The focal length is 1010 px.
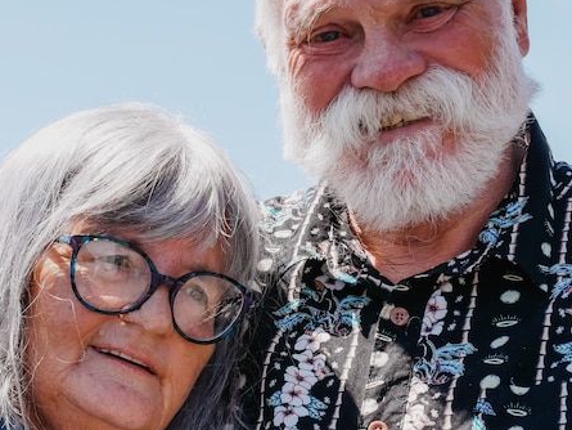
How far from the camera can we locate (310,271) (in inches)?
124

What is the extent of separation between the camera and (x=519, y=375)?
2636 mm

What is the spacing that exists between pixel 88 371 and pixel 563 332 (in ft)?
4.04

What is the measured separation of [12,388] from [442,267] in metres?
1.21

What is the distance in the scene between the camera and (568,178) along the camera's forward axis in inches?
122

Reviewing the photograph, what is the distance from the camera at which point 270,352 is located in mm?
3009

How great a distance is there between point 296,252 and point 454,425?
0.83 meters

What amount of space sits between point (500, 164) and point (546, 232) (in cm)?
34

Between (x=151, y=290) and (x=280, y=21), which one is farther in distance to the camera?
(x=280, y=21)

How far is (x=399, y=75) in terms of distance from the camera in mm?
2933

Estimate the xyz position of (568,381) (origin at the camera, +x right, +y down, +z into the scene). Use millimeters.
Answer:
(716, 421, 2584)

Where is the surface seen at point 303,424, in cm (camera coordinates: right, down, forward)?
(5, 57, 279)

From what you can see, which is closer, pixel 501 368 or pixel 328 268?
pixel 501 368

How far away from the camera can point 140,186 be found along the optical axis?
8.62 ft

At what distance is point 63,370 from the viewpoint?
256 centimetres

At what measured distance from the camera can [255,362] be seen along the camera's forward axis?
119 inches

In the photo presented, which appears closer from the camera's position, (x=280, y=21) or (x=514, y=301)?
(x=514, y=301)

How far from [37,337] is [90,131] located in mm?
572

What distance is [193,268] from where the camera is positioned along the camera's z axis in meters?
2.69

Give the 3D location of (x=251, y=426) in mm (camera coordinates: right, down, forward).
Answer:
(-99, 600, 2878)

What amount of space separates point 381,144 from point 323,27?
0.41 meters
